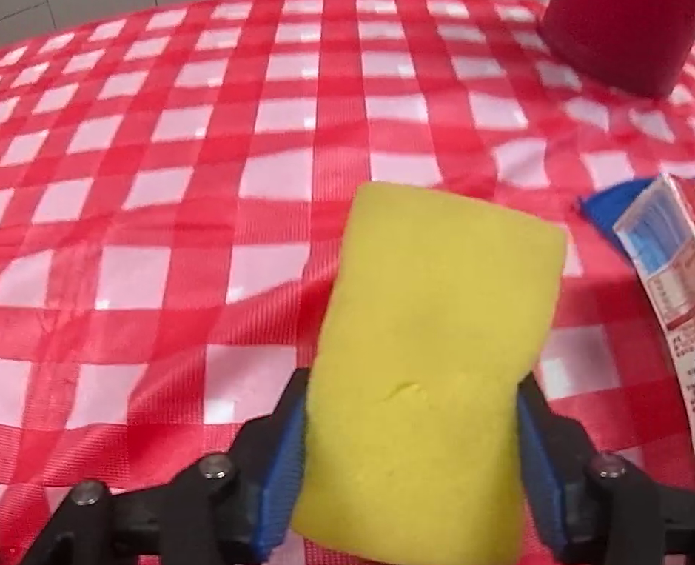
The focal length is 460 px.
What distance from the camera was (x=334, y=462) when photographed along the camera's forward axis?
0.320 feet

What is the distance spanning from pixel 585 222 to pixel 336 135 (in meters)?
0.137

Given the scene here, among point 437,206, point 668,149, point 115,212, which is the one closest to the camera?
point 437,206

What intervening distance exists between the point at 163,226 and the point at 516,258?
0.157 metres

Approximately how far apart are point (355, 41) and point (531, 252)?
0.810 ft

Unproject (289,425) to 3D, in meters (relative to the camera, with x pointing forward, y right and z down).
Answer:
(0.093, -0.013, 0.030)

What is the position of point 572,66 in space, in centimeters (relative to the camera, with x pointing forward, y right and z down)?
(28.7, 16.8, -16.7)

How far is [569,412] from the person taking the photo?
14.9 cm

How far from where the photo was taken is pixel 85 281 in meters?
0.181

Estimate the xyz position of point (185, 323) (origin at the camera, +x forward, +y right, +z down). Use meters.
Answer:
(0.171, -0.065, 0.016)

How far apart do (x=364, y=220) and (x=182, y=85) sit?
0.706 ft

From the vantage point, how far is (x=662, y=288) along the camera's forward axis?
12.6 centimetres

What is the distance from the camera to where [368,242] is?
117 mm

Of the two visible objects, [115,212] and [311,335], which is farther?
[115,212]

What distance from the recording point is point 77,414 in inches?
5.83

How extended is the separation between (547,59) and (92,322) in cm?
34.1

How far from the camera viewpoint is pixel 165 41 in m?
0.304

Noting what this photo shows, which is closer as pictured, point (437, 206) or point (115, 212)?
point (437, 206)

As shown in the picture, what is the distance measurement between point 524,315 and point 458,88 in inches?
7.93

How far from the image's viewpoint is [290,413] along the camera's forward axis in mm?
97

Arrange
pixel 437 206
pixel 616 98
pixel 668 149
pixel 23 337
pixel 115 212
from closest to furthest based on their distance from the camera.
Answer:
pixel 437 206 → pixel 23 337 → pixel 115 212 → pixel 668 149 → pixel 616 98

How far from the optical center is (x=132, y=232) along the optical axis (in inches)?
7.72

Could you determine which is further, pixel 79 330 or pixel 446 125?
pixel 446 125
